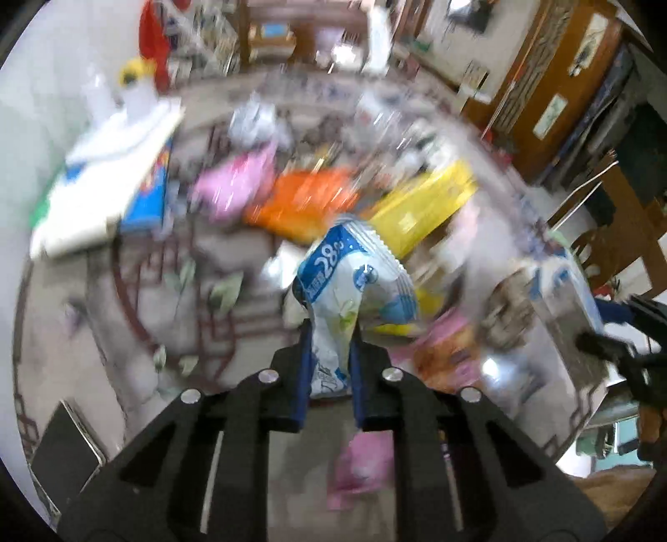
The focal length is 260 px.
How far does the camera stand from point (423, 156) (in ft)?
1.054

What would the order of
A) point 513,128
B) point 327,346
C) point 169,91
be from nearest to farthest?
1. point 327,346
2. point 169,91
3. point 513,128

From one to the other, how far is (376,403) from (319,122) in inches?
15.83

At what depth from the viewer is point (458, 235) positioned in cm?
19.8

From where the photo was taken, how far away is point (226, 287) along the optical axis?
21.8cm

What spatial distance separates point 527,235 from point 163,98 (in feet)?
2.472

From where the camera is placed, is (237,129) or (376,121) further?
(376,121)

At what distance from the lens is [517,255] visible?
30.1 centimetres

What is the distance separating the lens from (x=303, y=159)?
0.316m

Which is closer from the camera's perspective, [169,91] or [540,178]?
[169,91]

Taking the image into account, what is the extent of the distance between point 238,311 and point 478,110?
2811mm

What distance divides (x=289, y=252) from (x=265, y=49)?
1.946 meters

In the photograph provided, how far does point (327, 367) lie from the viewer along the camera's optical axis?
0.347 ft

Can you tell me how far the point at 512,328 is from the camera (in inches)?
7.75

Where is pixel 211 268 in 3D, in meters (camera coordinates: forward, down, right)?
(0.224, 0.007, -0.113)

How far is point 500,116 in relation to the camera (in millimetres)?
1826

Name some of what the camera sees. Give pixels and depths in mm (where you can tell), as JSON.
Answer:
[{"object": "wooden chair", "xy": [617, 238]}, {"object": "dark phone", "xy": [67, 450]}, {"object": "yellow box", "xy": [421, 204], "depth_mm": 183}, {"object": "round patterned table", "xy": [138, 292], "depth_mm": 198}, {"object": "crumpled blue-and-white snack wrapper", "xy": [354, 284], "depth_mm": 105}, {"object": "orange wrapper", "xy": [304, 200], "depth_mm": 218}]

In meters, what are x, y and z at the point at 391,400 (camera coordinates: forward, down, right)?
(0.068, 0.042, 0.018)
